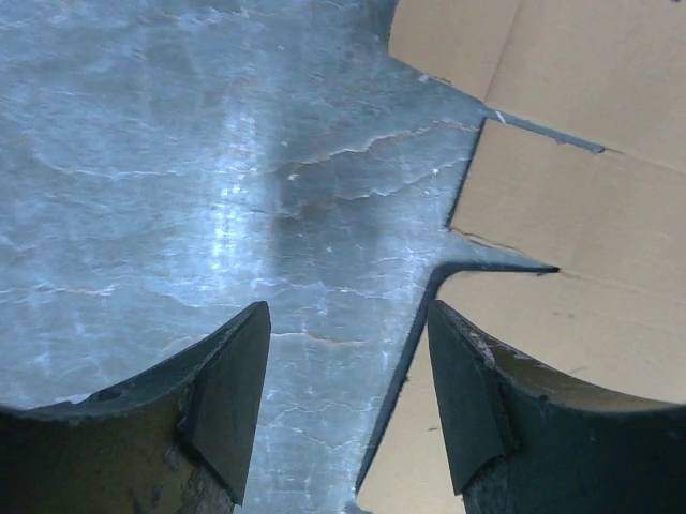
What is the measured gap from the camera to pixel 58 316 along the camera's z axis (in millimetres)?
194

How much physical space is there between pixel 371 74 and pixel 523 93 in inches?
2.61

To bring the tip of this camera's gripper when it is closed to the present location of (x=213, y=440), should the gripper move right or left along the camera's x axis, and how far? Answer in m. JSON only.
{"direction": "left", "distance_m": 0.026}

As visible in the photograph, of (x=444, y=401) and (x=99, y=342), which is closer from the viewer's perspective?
(x=444, y=401)

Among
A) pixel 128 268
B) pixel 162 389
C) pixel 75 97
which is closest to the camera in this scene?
pixel 162 389

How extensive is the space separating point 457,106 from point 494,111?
0.67 inches

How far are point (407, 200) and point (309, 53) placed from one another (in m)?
0.074

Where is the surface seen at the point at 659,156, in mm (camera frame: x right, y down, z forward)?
(144, -46, 192)

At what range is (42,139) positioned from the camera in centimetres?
17.0

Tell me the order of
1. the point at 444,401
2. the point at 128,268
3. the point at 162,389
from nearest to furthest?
the point at 162,389, the point at 444,401, the point at 128,268

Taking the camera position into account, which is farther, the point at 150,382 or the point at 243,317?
the point at 243,317

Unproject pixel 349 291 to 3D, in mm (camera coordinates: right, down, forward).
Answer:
(0, 17, 202)

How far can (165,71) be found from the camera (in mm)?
165

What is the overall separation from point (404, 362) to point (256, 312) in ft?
0.358

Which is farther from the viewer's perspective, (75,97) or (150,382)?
(75,97)

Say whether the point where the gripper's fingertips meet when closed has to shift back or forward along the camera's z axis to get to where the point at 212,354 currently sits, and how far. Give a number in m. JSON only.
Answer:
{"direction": "back", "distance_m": 0.053}

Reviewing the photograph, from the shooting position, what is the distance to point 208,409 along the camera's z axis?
0.084 m

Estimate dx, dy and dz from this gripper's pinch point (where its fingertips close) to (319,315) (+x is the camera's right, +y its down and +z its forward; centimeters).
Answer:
(-1.2, 1.0, 5.5)

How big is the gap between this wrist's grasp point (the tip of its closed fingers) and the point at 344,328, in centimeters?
6.1

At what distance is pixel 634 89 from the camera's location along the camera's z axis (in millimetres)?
181

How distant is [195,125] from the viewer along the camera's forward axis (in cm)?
17.3

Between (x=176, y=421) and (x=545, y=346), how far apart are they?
0.200 m

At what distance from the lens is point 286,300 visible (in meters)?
0.200

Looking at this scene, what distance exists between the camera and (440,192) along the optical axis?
189 millimetres

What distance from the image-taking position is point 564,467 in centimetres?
5.6

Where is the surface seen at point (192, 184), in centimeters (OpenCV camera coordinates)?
(-6.8, -3.1, 18.0)

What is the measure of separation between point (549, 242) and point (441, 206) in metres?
0.058
